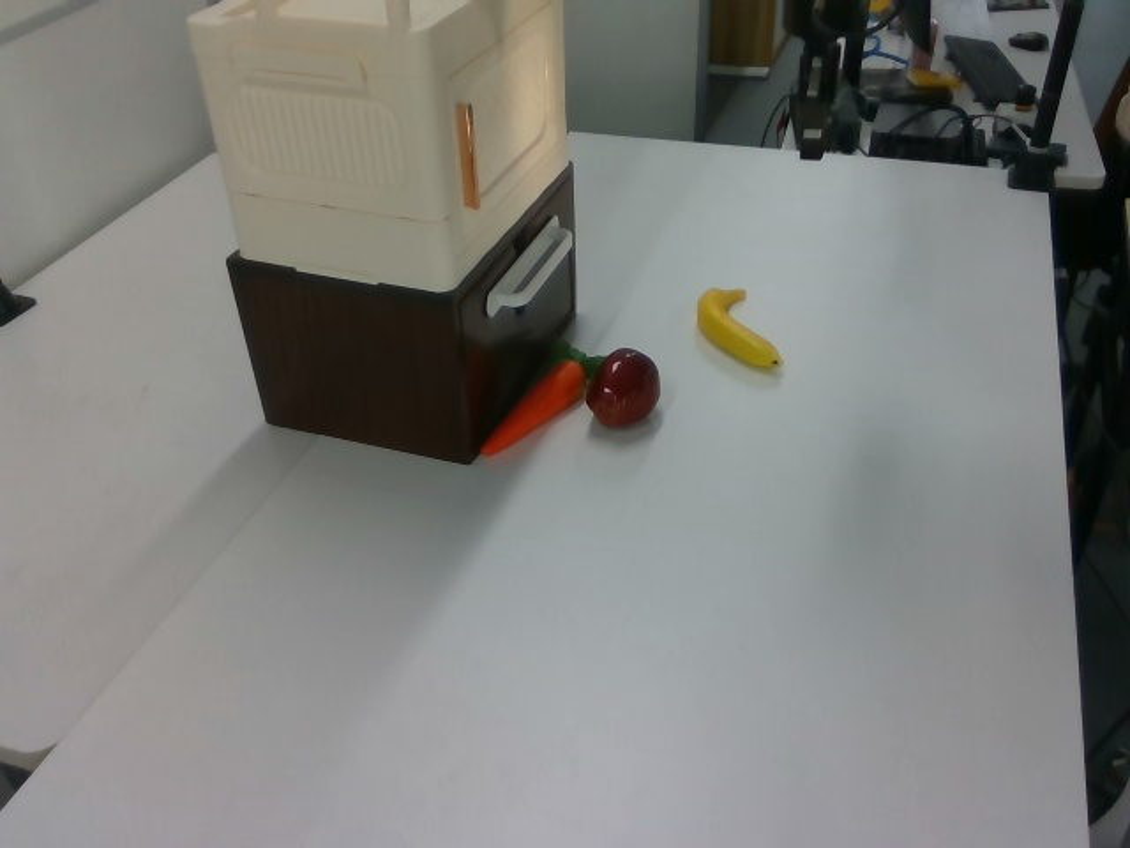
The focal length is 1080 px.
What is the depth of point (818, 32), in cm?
95.6
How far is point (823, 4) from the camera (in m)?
0.94
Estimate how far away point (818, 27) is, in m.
0.95
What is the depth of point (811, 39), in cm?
96.2
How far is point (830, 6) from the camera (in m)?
0.94
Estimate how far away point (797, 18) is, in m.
0.96
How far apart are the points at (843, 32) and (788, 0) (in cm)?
5.7
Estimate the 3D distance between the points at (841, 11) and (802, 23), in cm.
3.5
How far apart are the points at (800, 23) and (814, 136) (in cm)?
11.8
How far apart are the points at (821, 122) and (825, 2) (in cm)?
11.1
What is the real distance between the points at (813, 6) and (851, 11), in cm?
3.5
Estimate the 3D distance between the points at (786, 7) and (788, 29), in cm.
1.8
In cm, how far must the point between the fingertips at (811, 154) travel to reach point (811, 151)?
1.7
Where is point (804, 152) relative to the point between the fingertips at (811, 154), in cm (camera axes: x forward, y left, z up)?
-1.4, 1.0, -0.2
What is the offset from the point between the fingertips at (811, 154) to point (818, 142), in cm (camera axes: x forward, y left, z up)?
-2.6, -0.1, 0.6
